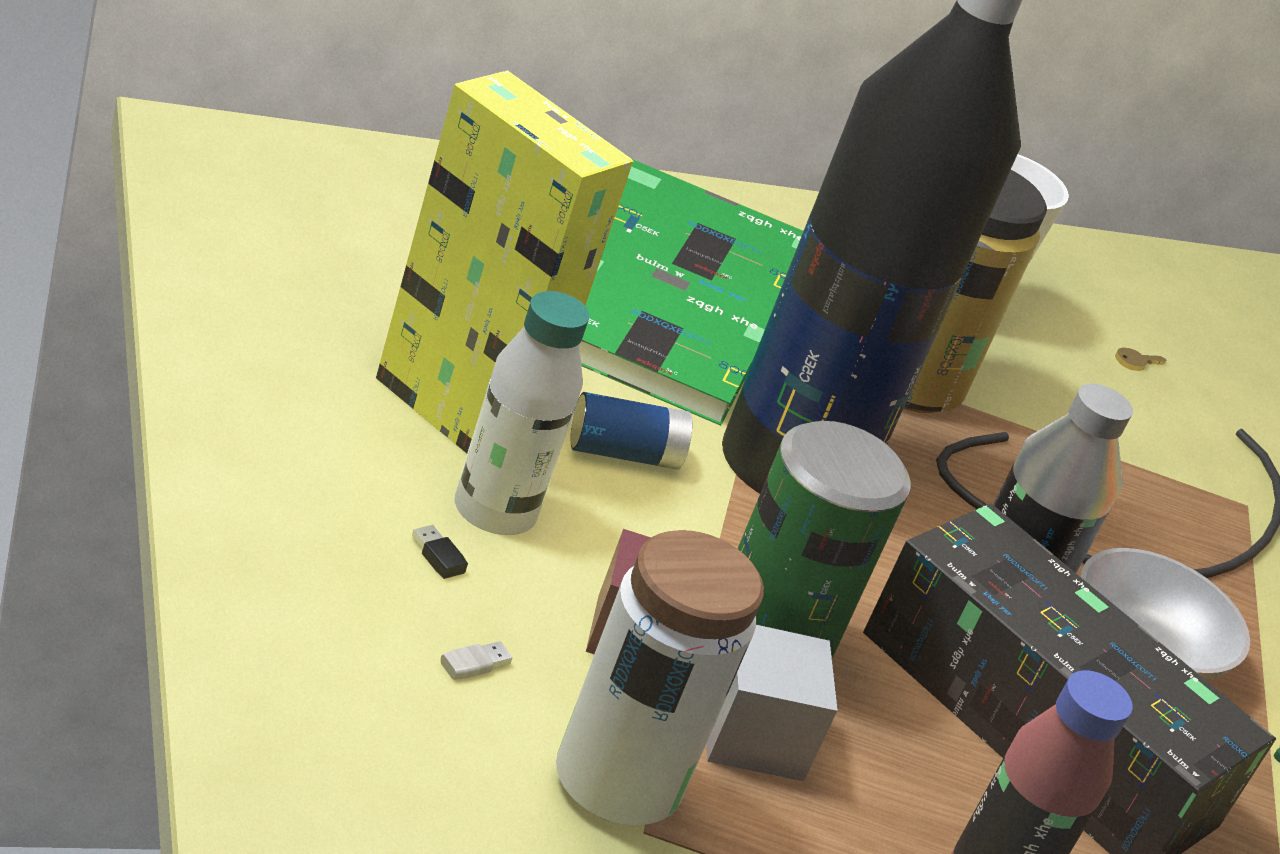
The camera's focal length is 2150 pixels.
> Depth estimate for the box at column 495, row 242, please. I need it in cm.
~109.6 cm
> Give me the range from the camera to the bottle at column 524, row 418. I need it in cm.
~106.9 cm
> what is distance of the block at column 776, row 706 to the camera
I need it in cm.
~100.1 cm
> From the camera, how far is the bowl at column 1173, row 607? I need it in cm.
~121.2 cm
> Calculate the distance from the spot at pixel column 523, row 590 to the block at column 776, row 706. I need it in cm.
~15.5 cm
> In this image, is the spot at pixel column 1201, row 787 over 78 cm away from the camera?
yes
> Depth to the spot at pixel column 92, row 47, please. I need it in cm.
~143.8 cm
